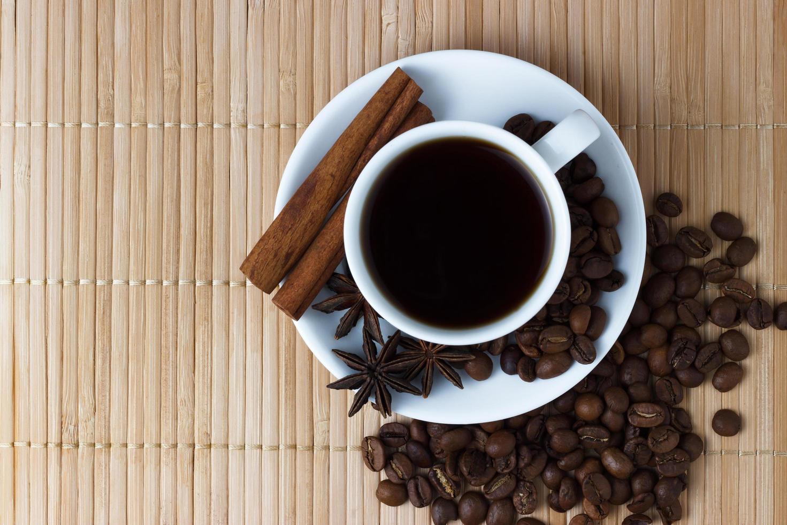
Prompt: Looking at this photo, is the white coffee cup near (540, 171) or the star anise near (374, 374) farther from where the picture was taken? Reply in plain English.
Response: The star anise is the farther one.

Prompt: Depth-wise, the surface at (306, 381) or the cinnamon stick near (322, 189): which comes first? Reply in plain English.
Response: Should be the cinnamon stick near (322, 189).

Prompt: what is distance of the white saucer near (480, 104) to the camera
(Unit: centimeters) Reply in plain English.
Response: Maybe 28.0 cm.

